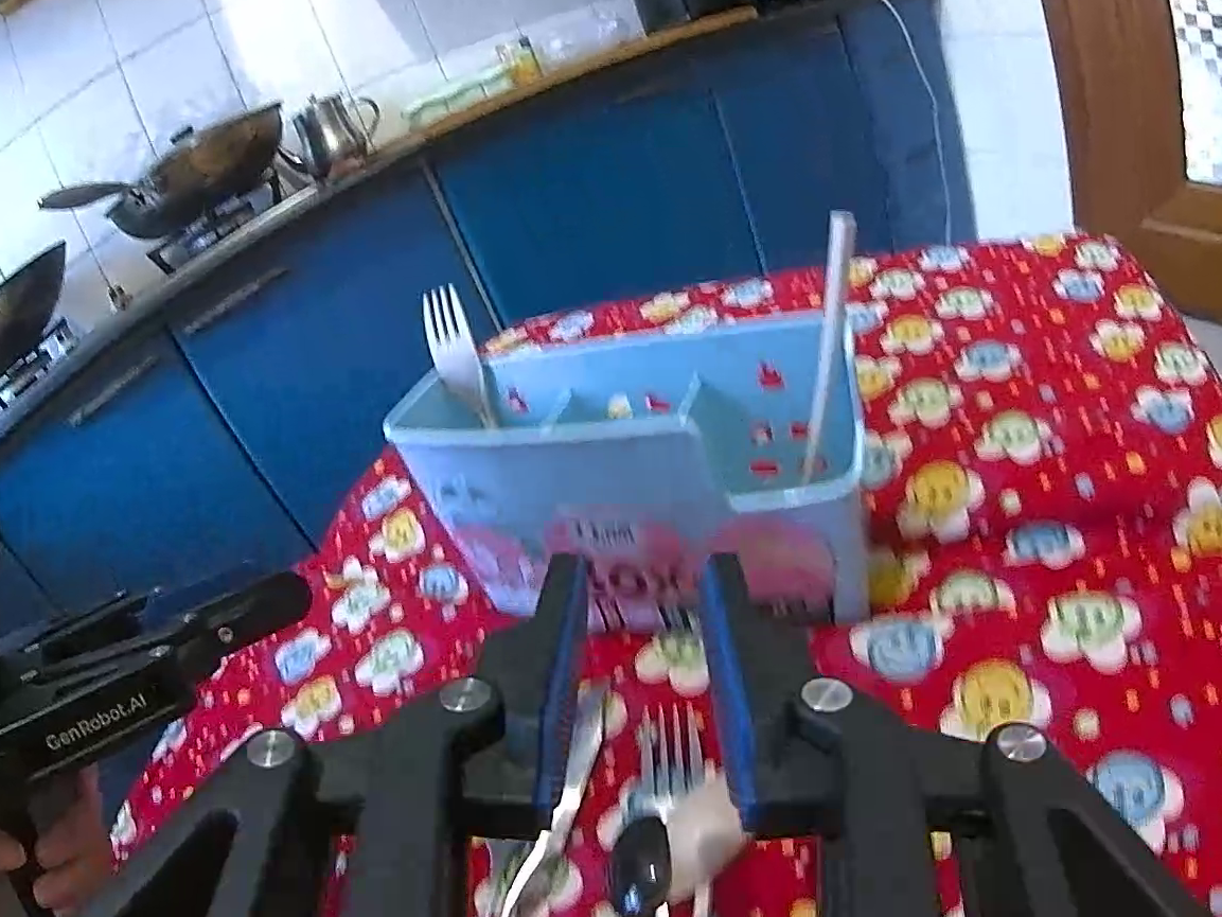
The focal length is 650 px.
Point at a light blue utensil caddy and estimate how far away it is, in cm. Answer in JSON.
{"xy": [645, 455], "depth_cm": 21.5}
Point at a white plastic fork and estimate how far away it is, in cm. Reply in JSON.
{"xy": [452, 345], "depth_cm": 29.8}
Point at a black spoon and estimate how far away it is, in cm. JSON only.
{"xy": [639, 866], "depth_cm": 16.8}
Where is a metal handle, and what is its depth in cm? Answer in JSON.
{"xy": [240, 297], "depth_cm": 65.5}
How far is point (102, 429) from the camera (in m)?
0.593
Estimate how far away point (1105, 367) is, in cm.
29.4
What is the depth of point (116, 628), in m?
0.177
